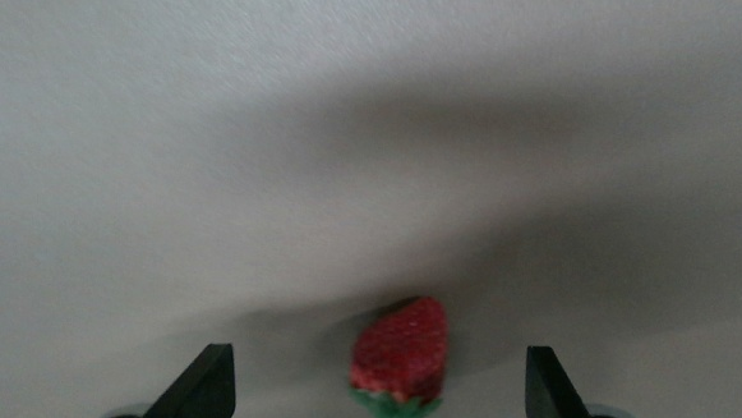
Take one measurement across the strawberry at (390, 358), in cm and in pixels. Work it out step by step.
True size ≈ 2.9 cm
Opposite edges: (352, 354), (444, 365)
Size in pixels = √((444 - 352)² + (365 - 354)²) = 93 px
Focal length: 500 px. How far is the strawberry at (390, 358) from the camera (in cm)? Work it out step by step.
Depth = focal length · true size / size in pixels = 500 · 2.9 / 93 = 15.6 cm
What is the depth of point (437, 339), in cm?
15.5
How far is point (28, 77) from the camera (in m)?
0.151
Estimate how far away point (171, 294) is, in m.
0.166
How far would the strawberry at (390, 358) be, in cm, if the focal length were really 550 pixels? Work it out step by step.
Depth = focal length · true size / size in pixels = 550 · 2.9 / 93 = 17.2 cm
